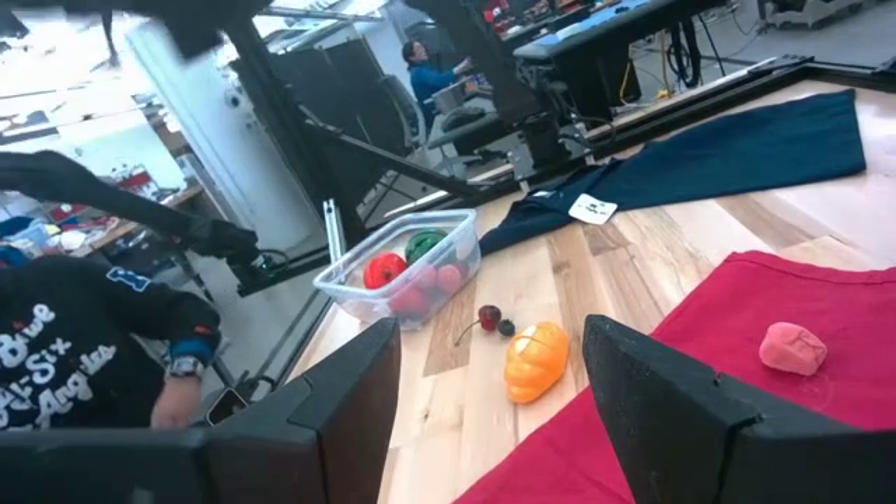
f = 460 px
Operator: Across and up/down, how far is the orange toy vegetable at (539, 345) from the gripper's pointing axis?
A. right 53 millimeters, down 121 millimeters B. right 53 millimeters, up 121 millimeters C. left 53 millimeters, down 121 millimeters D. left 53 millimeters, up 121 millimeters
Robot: A
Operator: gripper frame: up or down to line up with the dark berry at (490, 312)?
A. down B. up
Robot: A
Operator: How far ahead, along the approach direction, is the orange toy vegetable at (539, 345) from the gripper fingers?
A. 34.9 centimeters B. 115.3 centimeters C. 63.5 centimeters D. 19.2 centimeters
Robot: D
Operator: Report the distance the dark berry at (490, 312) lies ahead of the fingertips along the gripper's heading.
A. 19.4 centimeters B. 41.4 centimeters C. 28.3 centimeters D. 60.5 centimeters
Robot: C
